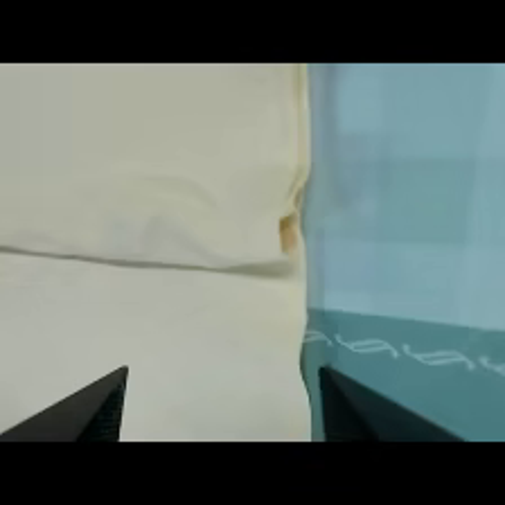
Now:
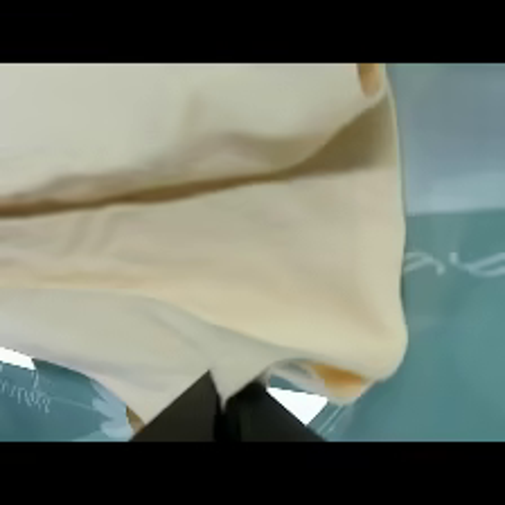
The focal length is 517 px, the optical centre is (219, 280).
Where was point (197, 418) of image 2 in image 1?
on the gripper
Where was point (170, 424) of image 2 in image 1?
on the gripper
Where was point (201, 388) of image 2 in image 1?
on the gripper
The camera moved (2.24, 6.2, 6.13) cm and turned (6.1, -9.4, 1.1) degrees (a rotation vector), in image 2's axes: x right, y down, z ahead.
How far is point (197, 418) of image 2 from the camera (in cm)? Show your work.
Same point in image 1: it moves with the camera, so can't triangulate
Estimated depth ~ 14.5 cm
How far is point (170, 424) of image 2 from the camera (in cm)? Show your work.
Same point in image 1: it moves with the camera, so can't triangulate
Estimated depth ~ 14.0 cm
